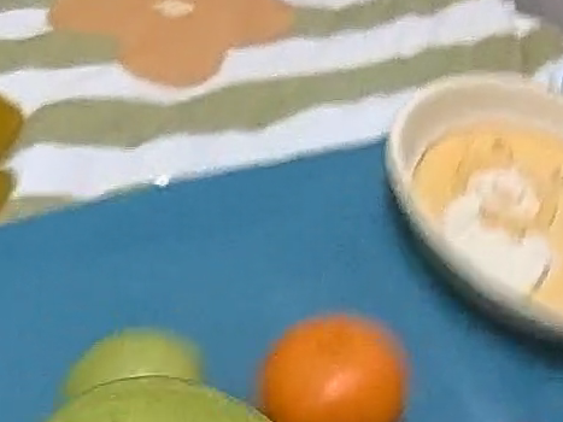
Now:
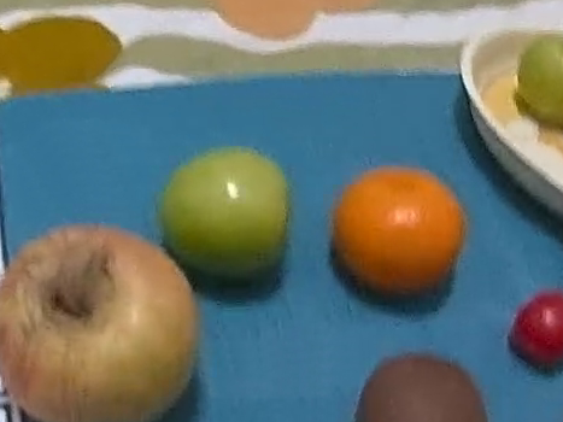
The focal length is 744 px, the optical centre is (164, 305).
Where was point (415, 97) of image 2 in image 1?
[339, 183]
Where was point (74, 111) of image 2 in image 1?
out of view
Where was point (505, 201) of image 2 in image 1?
[451, 308]
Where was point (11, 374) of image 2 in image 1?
out of view
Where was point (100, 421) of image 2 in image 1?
out of view
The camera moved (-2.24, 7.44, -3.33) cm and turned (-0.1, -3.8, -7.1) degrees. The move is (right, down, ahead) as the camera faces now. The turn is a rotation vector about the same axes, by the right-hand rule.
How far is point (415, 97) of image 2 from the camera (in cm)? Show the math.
In image 1: (339, 183)
Lens distortion: too large to triangulate
Estimated depth ≈ 42.0 cm
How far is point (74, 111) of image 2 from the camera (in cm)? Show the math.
In image 1: out of view, so can't triangulate
Estimated depth ≈ 39.5 cm
